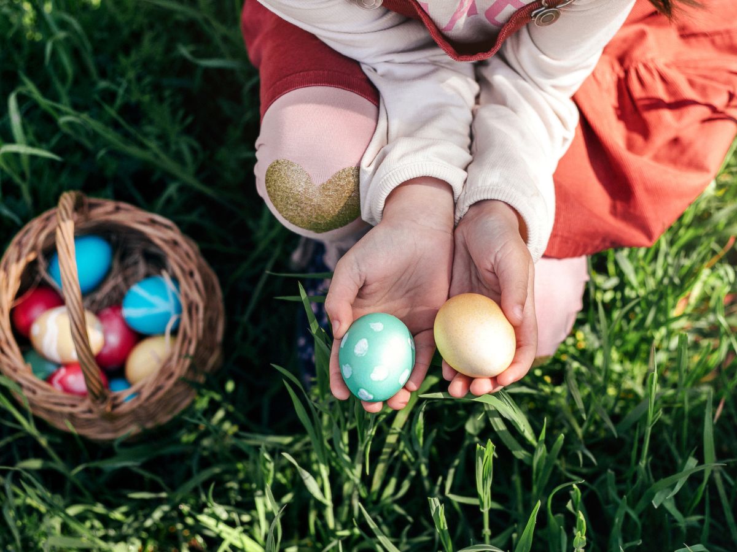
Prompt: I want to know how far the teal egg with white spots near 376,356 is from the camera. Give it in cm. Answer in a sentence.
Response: From where the picture was taken, the teal egg with white spots near 376,356 is about 50.9 centimeters away.

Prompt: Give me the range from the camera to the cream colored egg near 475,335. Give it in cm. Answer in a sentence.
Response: Measured from the camera, the cream colored egg near 475,335 is 50.3 centimeters away.

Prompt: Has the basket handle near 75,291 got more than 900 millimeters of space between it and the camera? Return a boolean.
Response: False

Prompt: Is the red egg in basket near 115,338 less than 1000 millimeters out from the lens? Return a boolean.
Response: True

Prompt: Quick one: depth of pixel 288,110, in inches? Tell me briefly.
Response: The camera is separated from pixel 288,110 by 22.8 inches.

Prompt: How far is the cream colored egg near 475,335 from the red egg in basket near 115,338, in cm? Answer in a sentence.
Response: A straight line from the cream colored egg near 475,335 to the red egg in basket near 115,338 would be 32.5 centimeters long.

